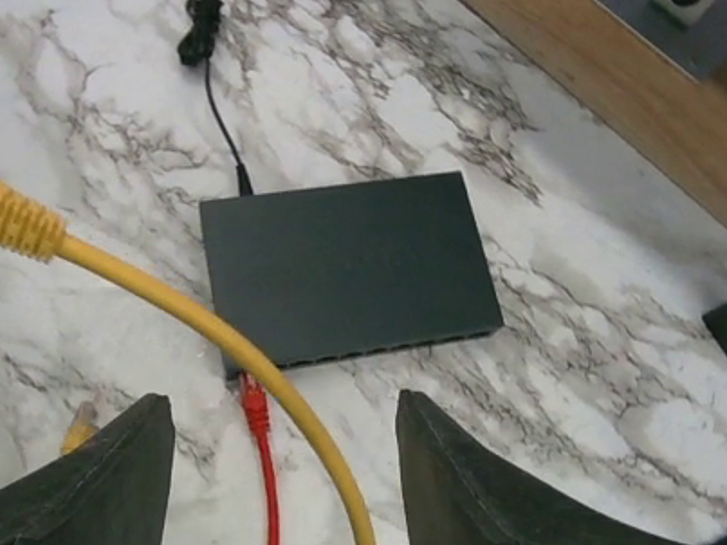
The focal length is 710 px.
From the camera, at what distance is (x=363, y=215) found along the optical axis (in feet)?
1.356

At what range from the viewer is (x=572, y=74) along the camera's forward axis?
49.9 centimetres

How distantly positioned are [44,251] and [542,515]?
12.5cm

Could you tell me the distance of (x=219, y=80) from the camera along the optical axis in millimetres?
458

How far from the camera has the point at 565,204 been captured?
18.66 inches

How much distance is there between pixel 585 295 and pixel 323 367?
173 mm

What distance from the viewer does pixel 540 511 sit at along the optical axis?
0.272 ft

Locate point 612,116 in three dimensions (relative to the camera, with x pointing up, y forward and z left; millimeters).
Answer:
(105, 496, -167)

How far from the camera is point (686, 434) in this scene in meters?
0.430

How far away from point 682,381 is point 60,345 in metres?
0.369

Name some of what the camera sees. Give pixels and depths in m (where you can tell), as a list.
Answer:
- switch (354, 266): 0.401 m
- yellow cable (163, 298)
- red cable (271, 529)

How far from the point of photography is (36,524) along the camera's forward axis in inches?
3.00

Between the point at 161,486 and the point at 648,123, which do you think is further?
the point at 648,123

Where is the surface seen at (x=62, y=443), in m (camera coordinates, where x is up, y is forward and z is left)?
(-0.090, 0.358, 0.159)

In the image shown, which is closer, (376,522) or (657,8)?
(376,522)

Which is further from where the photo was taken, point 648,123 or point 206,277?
point 648,123

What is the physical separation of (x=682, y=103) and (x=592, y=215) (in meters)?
0.110

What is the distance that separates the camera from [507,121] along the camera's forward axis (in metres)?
0.489
